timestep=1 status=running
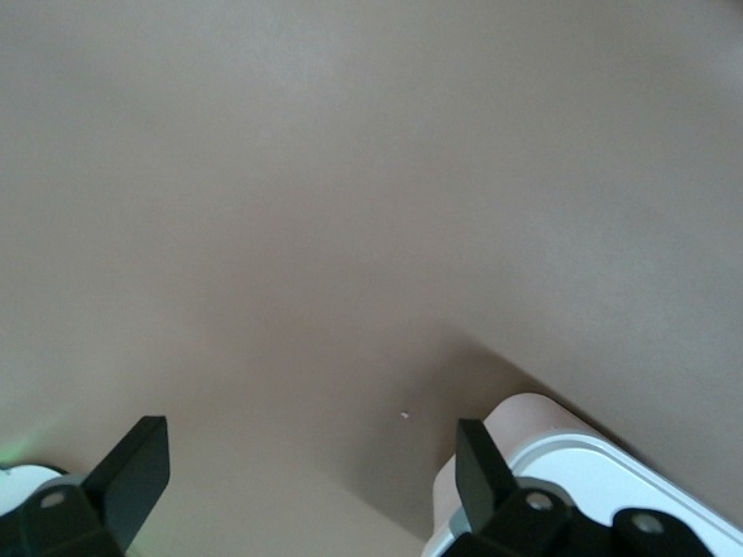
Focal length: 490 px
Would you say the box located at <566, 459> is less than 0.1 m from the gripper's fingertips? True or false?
False
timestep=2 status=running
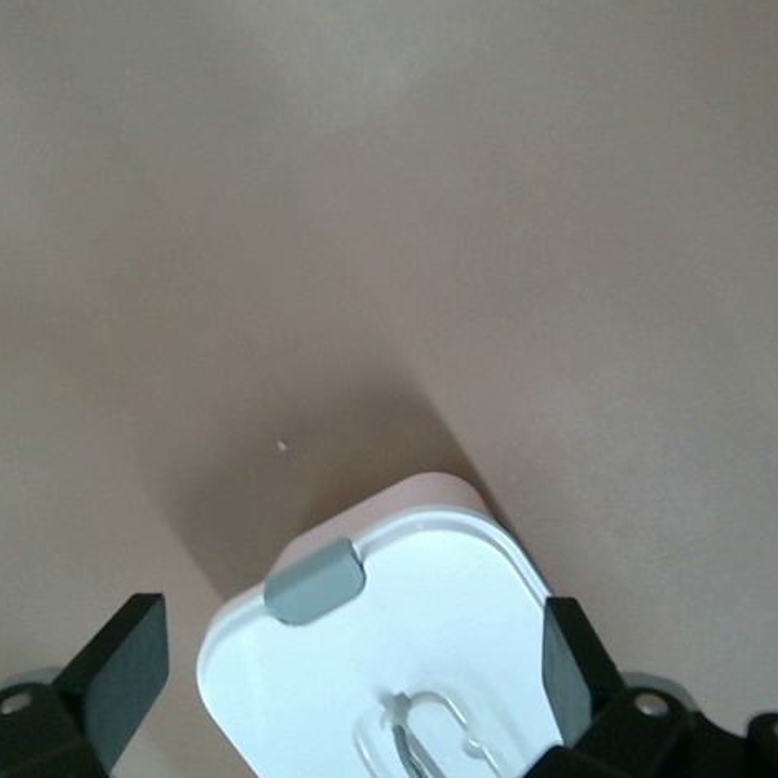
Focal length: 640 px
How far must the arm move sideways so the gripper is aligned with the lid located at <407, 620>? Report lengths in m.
Right by 0.018 m
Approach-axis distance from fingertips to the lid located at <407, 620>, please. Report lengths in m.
0.231 m
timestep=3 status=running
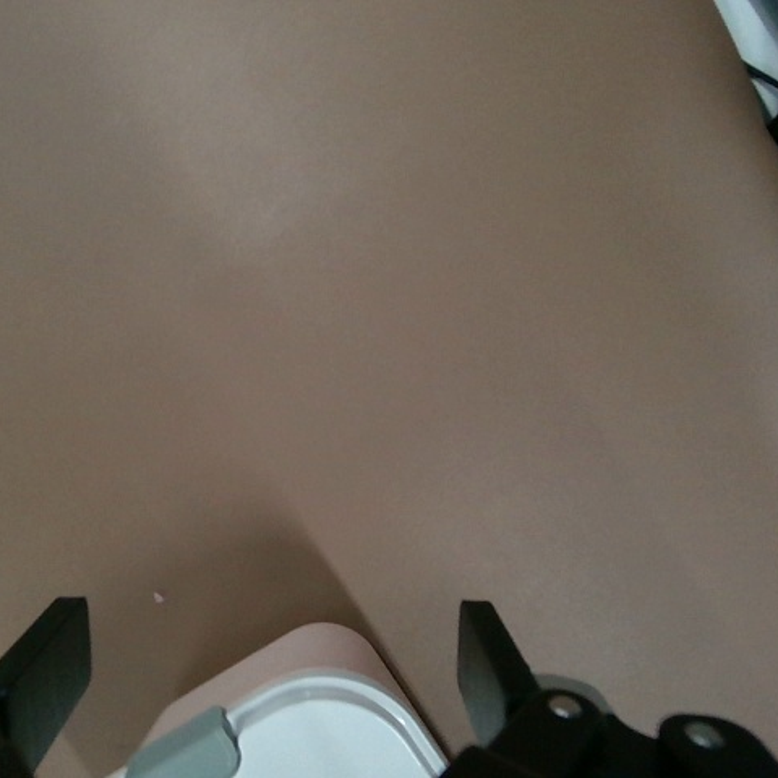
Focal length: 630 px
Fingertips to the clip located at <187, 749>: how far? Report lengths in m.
0.221 m
